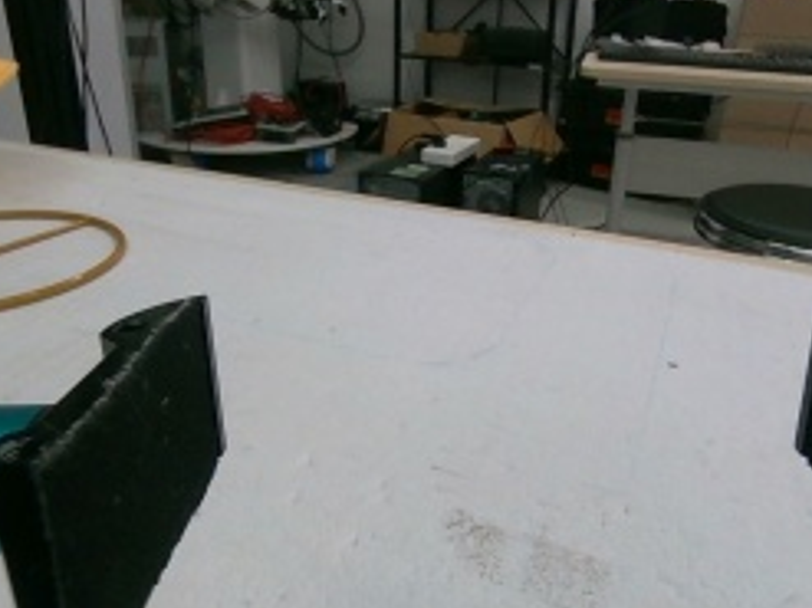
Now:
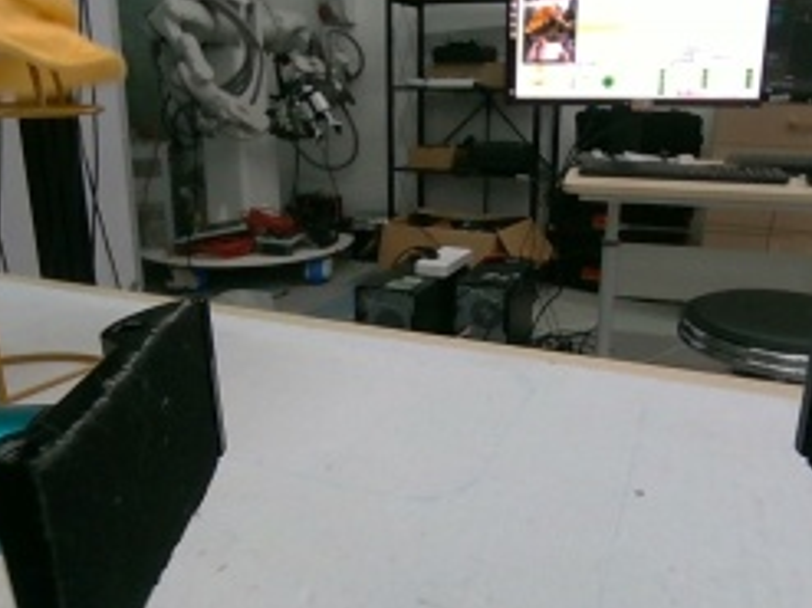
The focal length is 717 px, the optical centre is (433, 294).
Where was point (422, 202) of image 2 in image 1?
[429, 91]
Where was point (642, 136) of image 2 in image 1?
[665, 22]
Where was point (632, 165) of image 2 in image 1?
[654, 51]
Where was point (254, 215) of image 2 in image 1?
[255, 100]
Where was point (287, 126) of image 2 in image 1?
[289, 5]
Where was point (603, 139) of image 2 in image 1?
[623, 24]
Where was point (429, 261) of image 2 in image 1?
[435, 149]
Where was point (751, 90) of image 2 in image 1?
out of view
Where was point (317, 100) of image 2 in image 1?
out of view
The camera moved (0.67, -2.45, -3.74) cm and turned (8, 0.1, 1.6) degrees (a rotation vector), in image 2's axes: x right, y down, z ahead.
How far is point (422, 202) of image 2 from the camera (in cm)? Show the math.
Same point in image 1: (429, 91)
Lens distortion: small
With the camera's turn undone = (429, 91) rotated by (-8, -0.1, -1.6) degrees = (424, 196)
Shift in y = 196 - 202 = -6 px, too small to triangulate
Estimated depth ≈ 353.3 cm
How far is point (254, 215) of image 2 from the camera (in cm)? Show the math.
Same point in image 1: (255, 100)
Lens distortion: small
With the camera's turn undone = (255, 100) rotated by (-8, -0.1, -1.6) degrees = (255, 209)
Shift in y = 209 - 215 = -6 px, too small to triangulate
Estimated depth ≈ 312.0 cm
